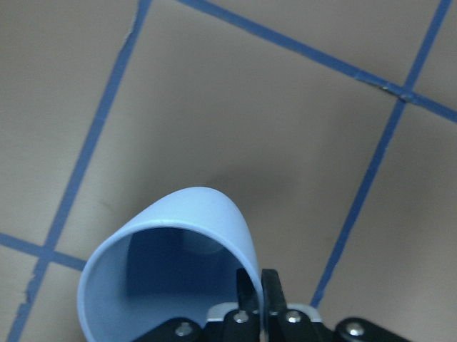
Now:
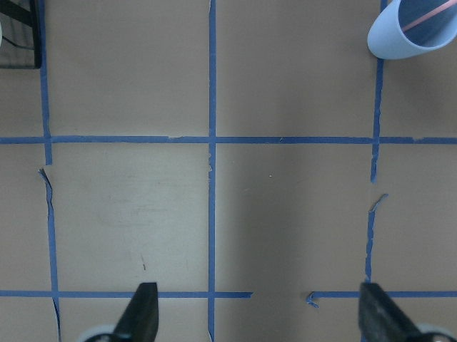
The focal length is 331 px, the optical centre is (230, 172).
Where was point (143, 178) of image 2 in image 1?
out of view
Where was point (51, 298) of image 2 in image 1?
out of view
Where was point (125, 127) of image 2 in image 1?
out of view
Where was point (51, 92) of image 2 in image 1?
out of view
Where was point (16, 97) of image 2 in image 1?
out of view
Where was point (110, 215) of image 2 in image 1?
out of view
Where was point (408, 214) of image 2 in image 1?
out of view
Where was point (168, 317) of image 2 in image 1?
out of view
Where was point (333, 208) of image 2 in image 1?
out of view
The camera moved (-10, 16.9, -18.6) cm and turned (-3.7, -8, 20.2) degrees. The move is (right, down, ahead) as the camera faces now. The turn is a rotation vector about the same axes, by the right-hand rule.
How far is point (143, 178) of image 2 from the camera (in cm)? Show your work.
Match in image 1: out of view, so can't triangulate
Estimated depth ≈ 49.3 cm
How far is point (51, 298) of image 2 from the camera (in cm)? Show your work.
Match in image 1: out of view, so can't triangulate
Estimated depth ≈ 51.3 cm
